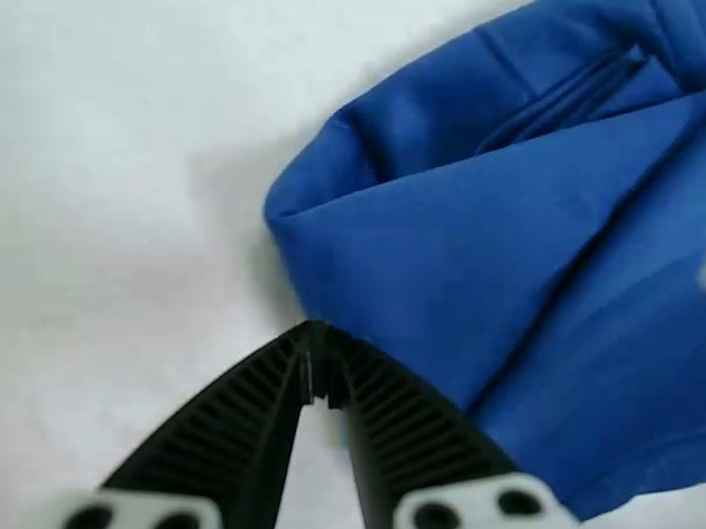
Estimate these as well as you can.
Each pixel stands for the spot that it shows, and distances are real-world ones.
Straight-line distance, point [38, 81] to point [606, 116]: 17.4 centimetres.
The z-distance from the camera to point [606, 116] is 16.1 centimetres.
From the lens, point [523, 520] is about 7.4 centimetres away.
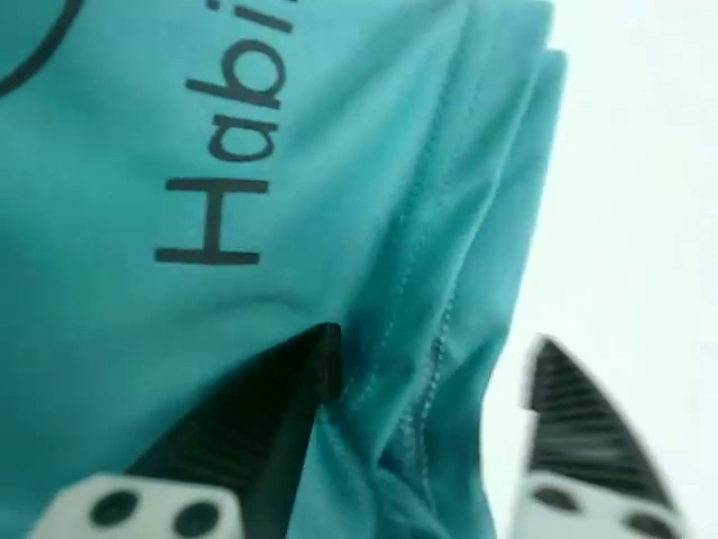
Straight-line distance, point [594, 513] to point [613, 71]: 11.3 centimetres.
The z-distance from the camera to point [671, 36] is 13.7 centimetres.
From the lens, point [380, 307] is about 12.6 centimetres away.
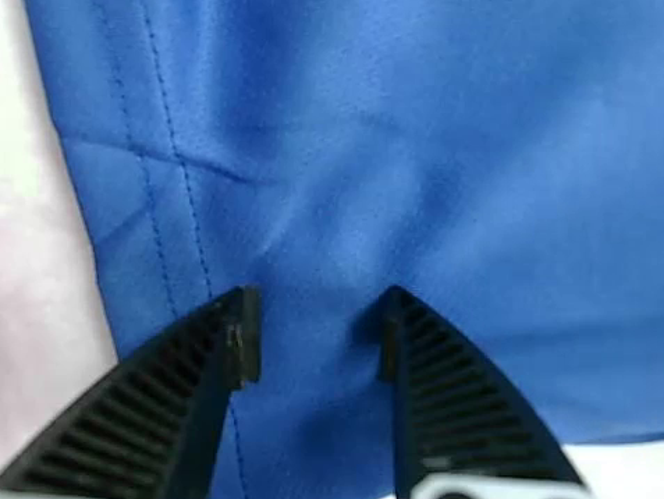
Straight-line distance, point [348, 60] to point [171, 66]: 3.2 centimetres.
The z-distance from the camera to point [157, 246] is 11.7 centimetres.
From the lens, point [234, 134] is about 11.4 centimetres away.
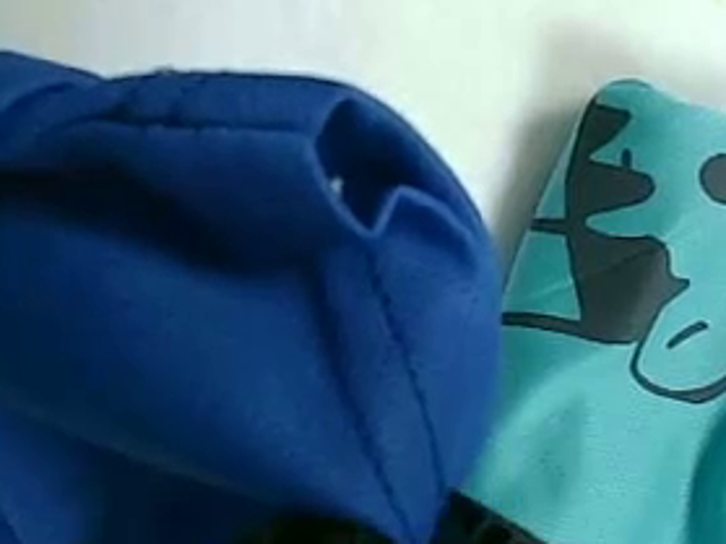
Straight-line distance, point [615, 514] to point [558, 225]: 5.8 centimetres.
The z-distance from the camera to point [586, 498] is 22.4 centimetres.
From the lens, point [321, 27] is about 24.6 centimetres away.
